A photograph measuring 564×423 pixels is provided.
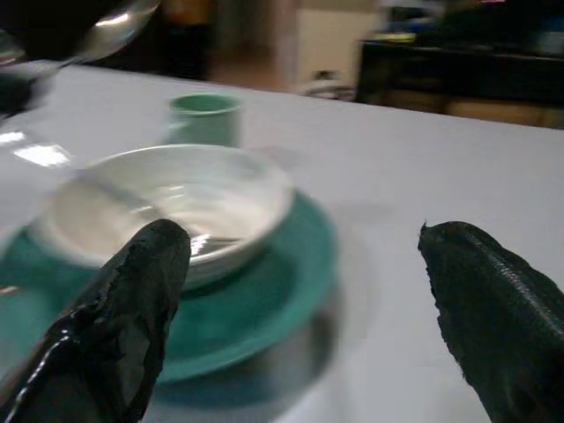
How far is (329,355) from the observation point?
20.4 centimetres

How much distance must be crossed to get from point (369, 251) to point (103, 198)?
0.202m

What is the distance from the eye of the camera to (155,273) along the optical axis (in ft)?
0.253

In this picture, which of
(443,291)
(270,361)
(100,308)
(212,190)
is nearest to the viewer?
(100,308)

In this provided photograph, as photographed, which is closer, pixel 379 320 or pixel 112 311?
pixel 112 311

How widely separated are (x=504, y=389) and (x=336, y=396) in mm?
133

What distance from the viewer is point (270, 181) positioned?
26.2cm

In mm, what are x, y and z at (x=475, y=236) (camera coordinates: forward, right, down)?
(82, 44, 7)

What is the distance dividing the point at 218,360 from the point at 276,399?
0.038 m

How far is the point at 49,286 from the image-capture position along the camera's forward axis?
0.225 m

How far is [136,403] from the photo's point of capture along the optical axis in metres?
0.067

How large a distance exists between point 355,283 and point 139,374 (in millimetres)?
201

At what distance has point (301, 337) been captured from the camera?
0.700 ft

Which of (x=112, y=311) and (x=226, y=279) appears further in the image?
(x=226, y=279)

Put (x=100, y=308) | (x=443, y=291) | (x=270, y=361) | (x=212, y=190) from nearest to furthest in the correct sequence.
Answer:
(x=100, y=308), (x=443, y=291), (x=270, y=361), (x=212, y=190)

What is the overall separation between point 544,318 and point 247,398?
15.7 cm

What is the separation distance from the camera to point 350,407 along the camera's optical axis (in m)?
0.180

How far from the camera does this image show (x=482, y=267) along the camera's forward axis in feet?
0.244

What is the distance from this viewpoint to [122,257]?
0.237ft

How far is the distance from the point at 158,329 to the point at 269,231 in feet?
0.478

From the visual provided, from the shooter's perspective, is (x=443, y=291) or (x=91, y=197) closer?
(x=443, y=291)

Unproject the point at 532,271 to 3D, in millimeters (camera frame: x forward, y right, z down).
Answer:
(69, 49, 12)

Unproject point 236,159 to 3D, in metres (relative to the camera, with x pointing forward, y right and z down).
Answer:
(0.280, -0.035, -0.037)
